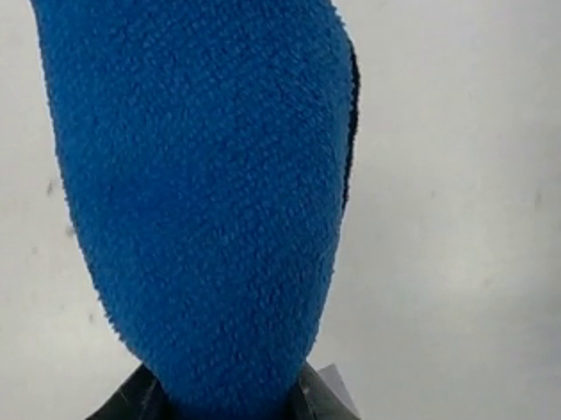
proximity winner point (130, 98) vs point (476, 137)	point (130, 98)
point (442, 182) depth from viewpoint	0.32 m
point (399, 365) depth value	0.31 m
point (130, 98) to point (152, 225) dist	0.02 m
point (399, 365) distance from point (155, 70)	0.23 m
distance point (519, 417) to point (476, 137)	0.12 m
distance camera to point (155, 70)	0.11 m
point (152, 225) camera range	0.12 m
